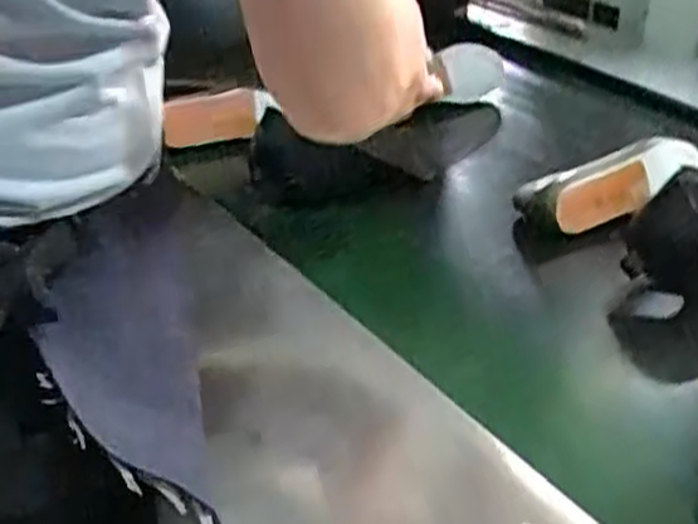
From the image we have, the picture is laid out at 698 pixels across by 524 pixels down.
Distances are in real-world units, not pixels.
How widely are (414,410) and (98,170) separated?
16.96 inches

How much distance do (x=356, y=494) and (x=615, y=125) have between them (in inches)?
23.52

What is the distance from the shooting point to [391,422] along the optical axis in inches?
33.43

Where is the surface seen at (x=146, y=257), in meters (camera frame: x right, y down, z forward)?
(-0.117, -0.003, 0.532)

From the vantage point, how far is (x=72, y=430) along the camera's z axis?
0.52 meters

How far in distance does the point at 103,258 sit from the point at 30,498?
0.16 m

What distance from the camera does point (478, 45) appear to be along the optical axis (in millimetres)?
1370

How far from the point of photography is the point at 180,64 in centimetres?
80.1

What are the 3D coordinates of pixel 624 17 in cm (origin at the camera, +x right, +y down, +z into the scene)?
(57.4, -51.0, 186.8)

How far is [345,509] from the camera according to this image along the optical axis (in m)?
0.89

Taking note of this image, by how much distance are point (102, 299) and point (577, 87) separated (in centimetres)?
82.4

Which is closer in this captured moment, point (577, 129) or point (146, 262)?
point (146, 262)

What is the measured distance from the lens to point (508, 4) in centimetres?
233.0

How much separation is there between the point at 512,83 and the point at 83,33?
102.7 cm

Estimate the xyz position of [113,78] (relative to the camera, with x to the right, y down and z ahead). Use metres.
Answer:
(-0.123, -0.096, 0.481)

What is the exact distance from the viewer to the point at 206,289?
0.83 metres

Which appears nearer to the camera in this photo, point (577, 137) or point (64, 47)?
point (64, 47)

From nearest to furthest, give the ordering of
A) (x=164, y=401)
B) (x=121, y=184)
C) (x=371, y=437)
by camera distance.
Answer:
1. (x=121, y=184)
2. (x=164, y=401)
3. (x=371, y=437)

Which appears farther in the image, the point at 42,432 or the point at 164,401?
the point at 164,401

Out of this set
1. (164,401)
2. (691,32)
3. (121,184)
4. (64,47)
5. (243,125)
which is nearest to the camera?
(64,47)

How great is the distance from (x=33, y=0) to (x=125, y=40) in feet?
0.23

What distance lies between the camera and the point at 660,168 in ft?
3.50

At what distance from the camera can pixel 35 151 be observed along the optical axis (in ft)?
1.53
